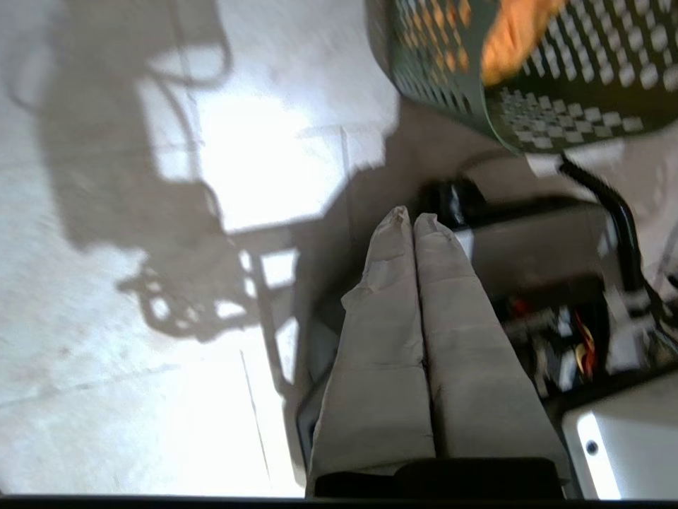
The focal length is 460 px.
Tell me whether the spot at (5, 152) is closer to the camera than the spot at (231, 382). yes
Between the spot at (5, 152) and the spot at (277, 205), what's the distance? Estimated: 0.336 meters.
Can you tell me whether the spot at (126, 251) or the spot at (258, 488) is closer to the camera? Pretty sure it's the spot at (126, 251).
